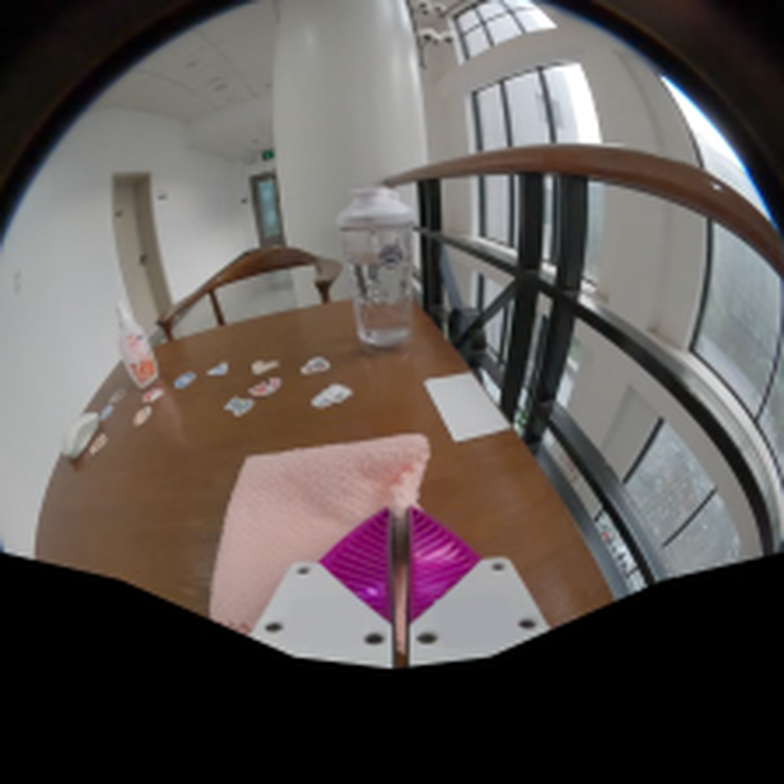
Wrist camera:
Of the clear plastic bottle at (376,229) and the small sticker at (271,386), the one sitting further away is the small sticker.
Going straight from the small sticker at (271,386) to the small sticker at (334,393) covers 87 millimeters.
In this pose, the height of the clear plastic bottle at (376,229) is 199 millimeters.
